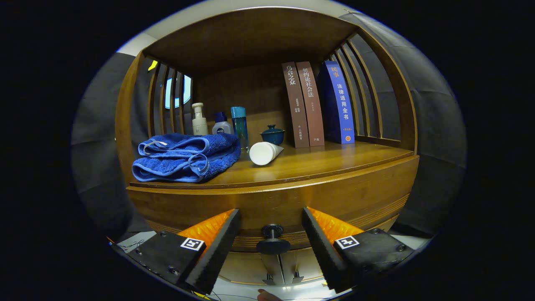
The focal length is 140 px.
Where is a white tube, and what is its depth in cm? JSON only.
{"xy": [264, 153], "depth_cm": 20.9}
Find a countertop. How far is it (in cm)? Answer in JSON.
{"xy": [334, 160], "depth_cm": 18.6}
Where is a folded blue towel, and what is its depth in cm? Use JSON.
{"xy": [184, 160], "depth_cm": 15.8}
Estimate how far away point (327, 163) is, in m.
0.177
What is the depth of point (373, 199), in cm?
13.1
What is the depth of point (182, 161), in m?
0.156
